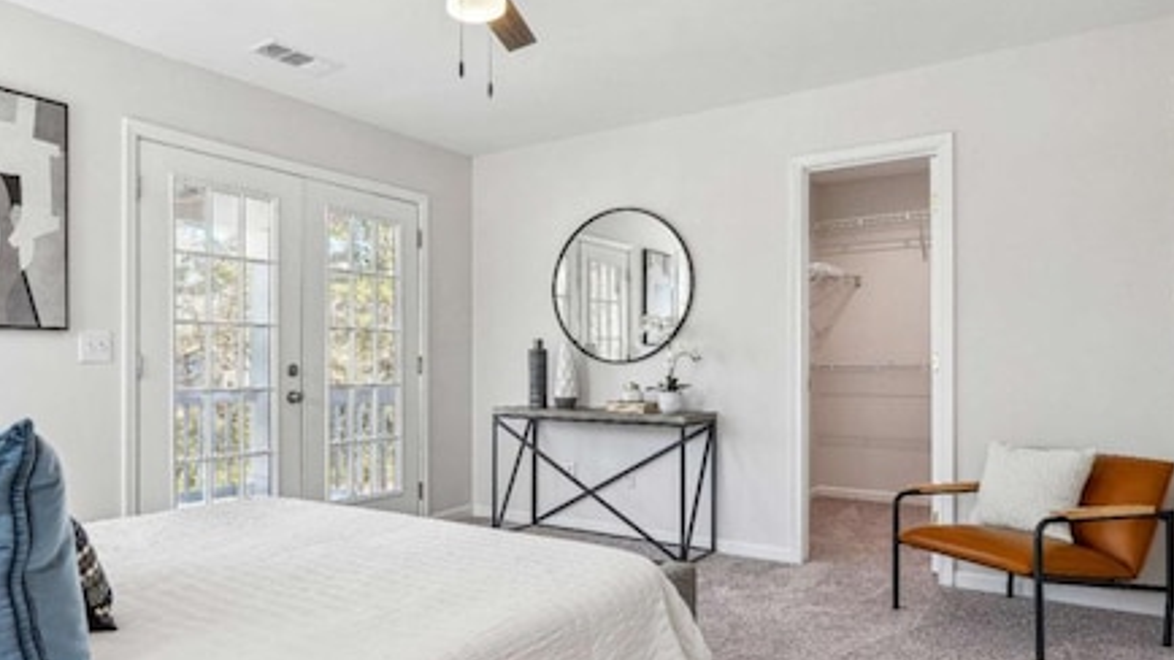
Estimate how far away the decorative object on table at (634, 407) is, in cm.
469.1
